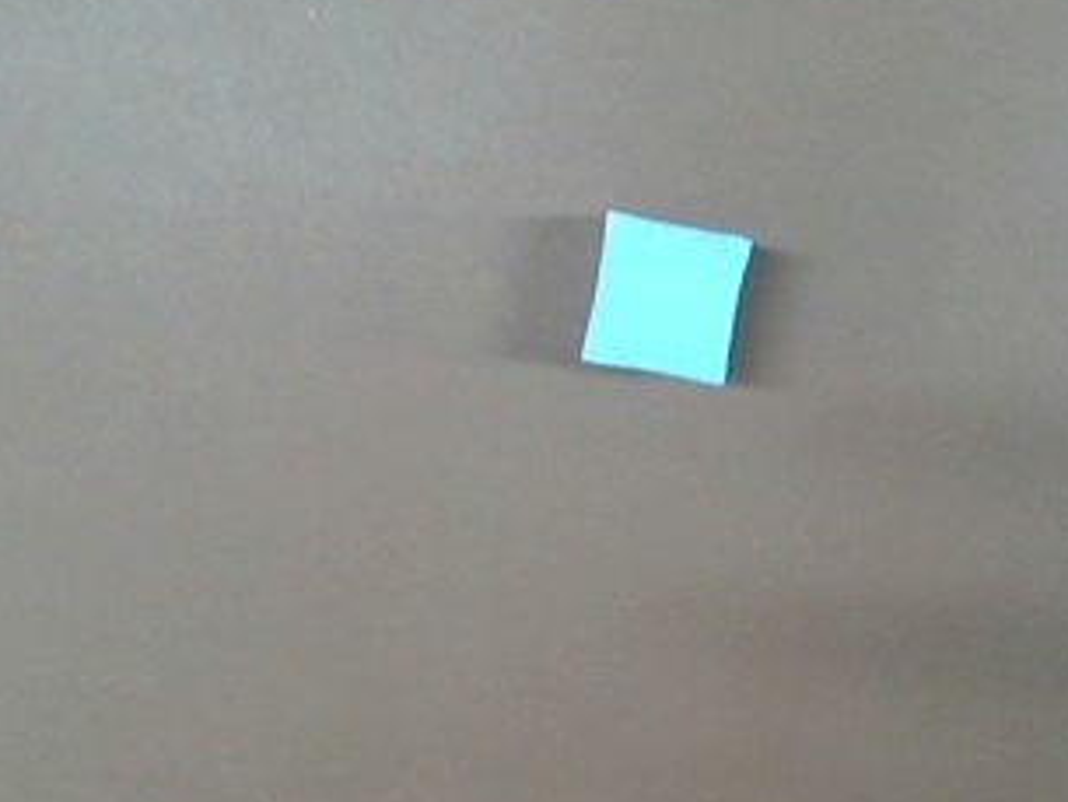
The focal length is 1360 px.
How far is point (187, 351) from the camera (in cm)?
61.6
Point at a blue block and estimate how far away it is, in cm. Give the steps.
Location: (667, 302)
Opposite edges: (653, 372), (680, 227)
Span in the image = √((680 - 653)² + (372 - 227)²) = 147 px
Physical span ≈ 5.8 cm
Distance = focal length × physical span / span in the image = 1360 × 5.8 / 147 = 53.7 cm
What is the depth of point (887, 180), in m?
0.594
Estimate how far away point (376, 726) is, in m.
0.646
